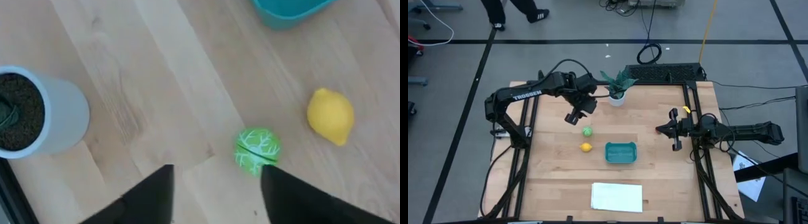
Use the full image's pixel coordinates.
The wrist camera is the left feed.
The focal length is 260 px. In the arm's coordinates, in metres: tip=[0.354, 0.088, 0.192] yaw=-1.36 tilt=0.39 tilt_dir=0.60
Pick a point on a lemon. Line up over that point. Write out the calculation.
Lemon: at (330, 115)
Where the gripper would land: (231, 152)
Offset right in the picture ≈ 0.098 m
Offset up in the picture ≈ 0.038 m
Picture right, in the arm's axes = (cos(yaw), sin(yaw)) = (cos(-1.36), sin(-1.36)) = (0.209, -0.978)
Picture up, in the arm's axes = (-sin(yaw), cos(yaw)) = (0.978, 0.209)
Move = offset right * picture right + offset up * picture up = 0.098 * (0.209, -0.978) + 0.038 * (0.978, 0.209) = (0.058, -0.088) m
New position = tip + move = (0.354, 0.088) + (0.058, -0.088) = (0.412, 0.000) m
Length of the move = sqrt(0.058^2 + (-0.088)^2) = 0.105 m
Lined up before the move (within 0.02 m)? 0.105 >= 0.02, so no
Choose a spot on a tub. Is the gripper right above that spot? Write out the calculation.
Tub: at (294, 6)
Where the gripper would land: (231, 152)
Offset right in the picture ≈ 0.071 m
Offset up in the picture ≈ 0.165 m
Picture right, in the arm's axes = (cos(yaw), sin(yaw)) = (cos(-1.36), sin(-1.36)) = (0.209, -0.978)
Picture up, in the arm's axes = (-sin(yaw), cos(yaw)) = (0.978, 0.209)
Move = offset right * picture right + offset up * picture up = 0.071 * (0.209, -0.978) + 0.165 * (0.978, 0.209) = (0.176, -0.035) m
New position = tip + move = (0.354, 0.088) + (0.176, -0.035) = (0.530, 0.053) m
Length of the move = sqrt(0.176^2 + (-0.035)^2) = 0.179 m
Lined up (within 0.02 m)? 0.179 >= 0.02, so no
